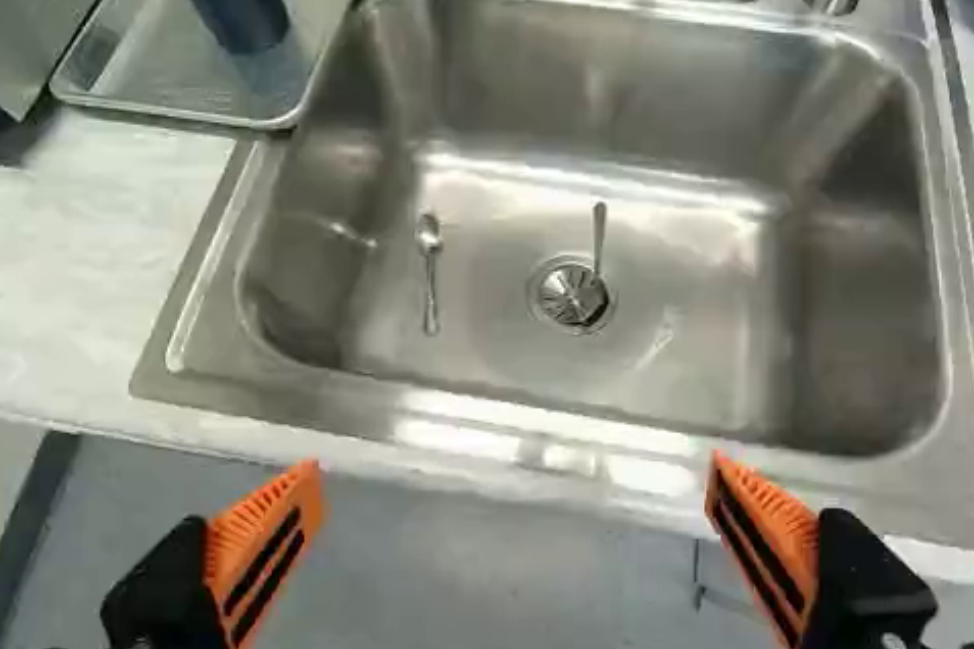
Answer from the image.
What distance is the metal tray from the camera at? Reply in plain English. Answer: In this image, the depth of the metal tray is roughly 43.9 cm.
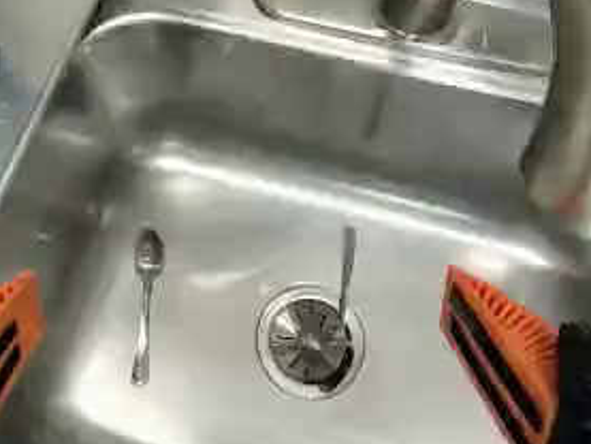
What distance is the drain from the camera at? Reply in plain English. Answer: In this image, the depth of the drain is roughly 52.0 cm.
